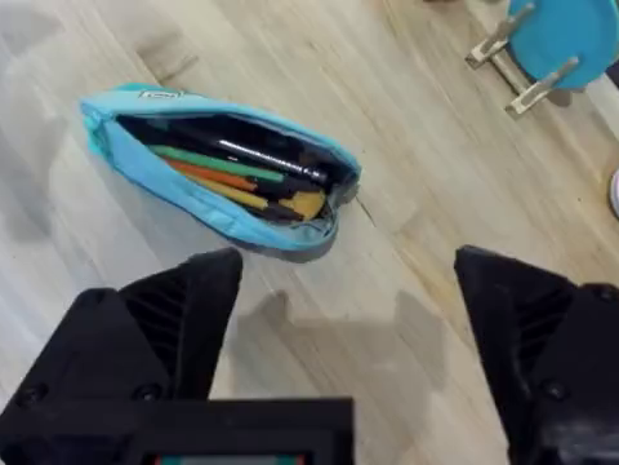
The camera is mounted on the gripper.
What distance is the pens at (250, 169) from the camera at (mm)? -> 412
what depth is the surface at (119, 202) at
In mm, please. -> 441
Let me know the depth of the surface at (482, 180). In mm, please. -> 467
How far off is the surface at (488, 32) from whoever took this picture (mm)? -> 492
Distance, the pens at (250, 169) to the surface at (488, 32) (mm)? -> 302
Judging from the image, how far is the surface at (357, 379) from the surface at (482, 180) (mm)? -> 232
